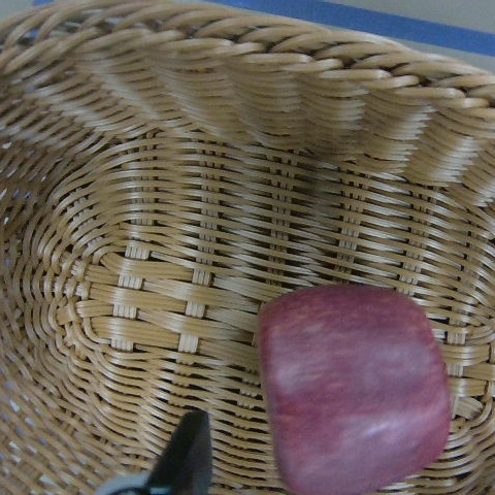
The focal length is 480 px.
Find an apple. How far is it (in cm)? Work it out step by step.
Position in the image: (354, 378)
Endpoints: (266, 402), (444, 372)
Apparent size = √((444 − 266)² + (402 − 372)²) = 181 px
Actual size ≈ 6.7 cm
Distance from the camera = focal length × actual size ÷ apparent size = 480 × 6.7 ÷ 181 = 17.8 cm
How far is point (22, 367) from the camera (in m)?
0.235
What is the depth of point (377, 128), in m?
0.185
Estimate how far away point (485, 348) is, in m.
0.226
